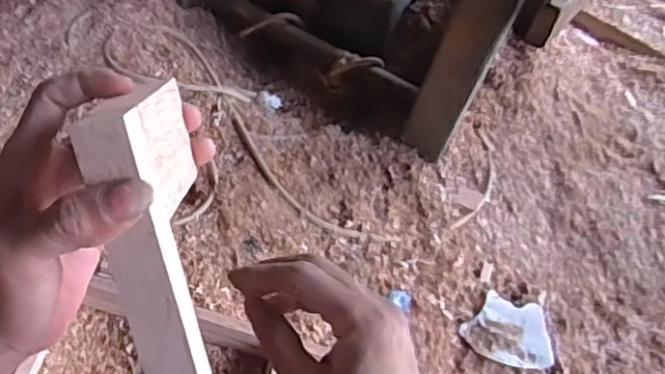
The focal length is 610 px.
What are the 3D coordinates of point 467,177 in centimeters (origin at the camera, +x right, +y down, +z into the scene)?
(21.2, -1.7, 109.8)

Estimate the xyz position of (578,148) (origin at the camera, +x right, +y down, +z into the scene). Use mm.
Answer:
(422, -71, 1223)

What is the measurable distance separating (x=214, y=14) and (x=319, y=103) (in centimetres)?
29.9

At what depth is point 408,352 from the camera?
0.325m

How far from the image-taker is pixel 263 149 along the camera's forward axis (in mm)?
1022

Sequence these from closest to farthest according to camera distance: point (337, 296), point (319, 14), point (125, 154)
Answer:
point (125, 154) → point (337, 296) → point (319, 14)

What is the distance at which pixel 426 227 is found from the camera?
3.312 ft

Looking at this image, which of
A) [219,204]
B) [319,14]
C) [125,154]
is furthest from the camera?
[319,14]

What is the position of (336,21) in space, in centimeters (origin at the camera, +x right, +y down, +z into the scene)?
(0.0, -32.2, 121.6)

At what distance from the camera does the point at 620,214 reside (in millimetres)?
1172

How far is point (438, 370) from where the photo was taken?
886 mm

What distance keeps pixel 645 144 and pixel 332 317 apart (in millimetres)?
1184

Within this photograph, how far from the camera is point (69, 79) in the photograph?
0.265 metres

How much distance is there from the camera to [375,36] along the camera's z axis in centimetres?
120.8

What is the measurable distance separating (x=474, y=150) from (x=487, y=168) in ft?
0.123

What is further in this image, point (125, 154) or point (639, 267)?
point (639, 267)

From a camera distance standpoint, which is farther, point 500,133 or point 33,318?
point 500,133

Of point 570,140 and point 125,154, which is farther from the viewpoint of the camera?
point 570,140

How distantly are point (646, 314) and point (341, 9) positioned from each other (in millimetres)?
708

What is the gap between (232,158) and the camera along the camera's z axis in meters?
1.012

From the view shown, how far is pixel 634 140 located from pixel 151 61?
0.935 m

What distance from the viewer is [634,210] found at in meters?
1.186

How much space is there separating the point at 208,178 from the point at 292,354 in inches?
26.90
